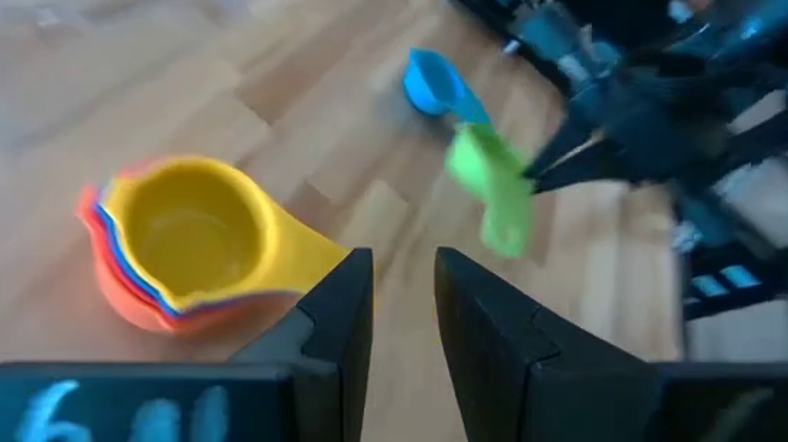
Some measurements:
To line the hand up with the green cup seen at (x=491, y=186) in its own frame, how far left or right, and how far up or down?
right: 2.8 inches / down: 1.8 inches
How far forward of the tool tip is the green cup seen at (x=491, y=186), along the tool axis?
approx. 7.4 inches
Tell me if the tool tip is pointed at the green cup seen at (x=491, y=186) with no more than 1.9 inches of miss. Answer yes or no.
no
